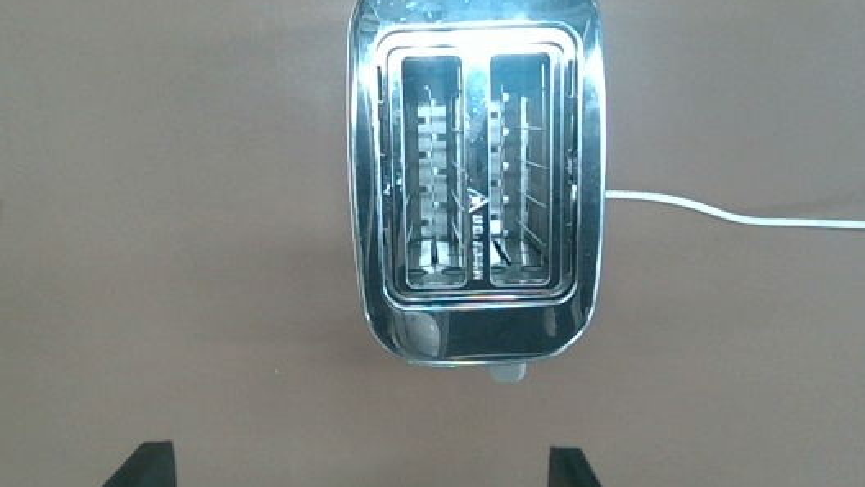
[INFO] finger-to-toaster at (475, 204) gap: 24 centimeters
